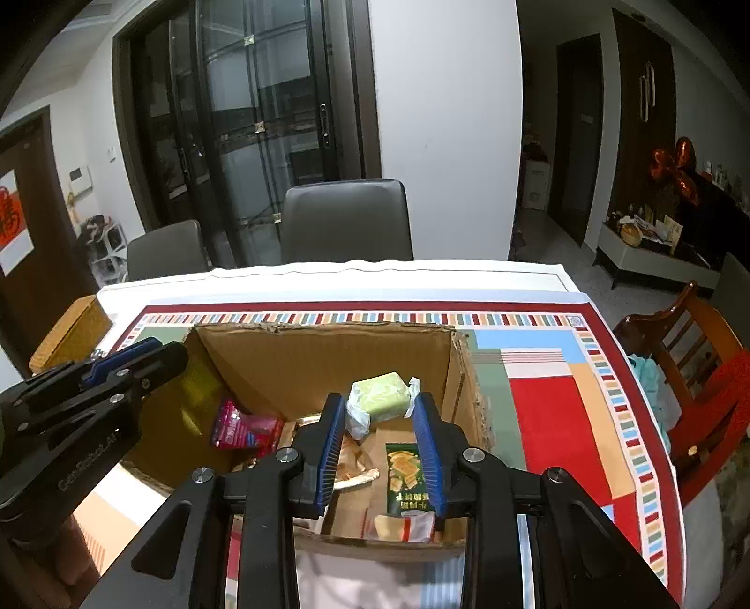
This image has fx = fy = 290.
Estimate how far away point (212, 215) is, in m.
1.47
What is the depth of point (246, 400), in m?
0.28
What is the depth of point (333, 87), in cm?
94.0
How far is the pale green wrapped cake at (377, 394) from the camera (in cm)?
13.2
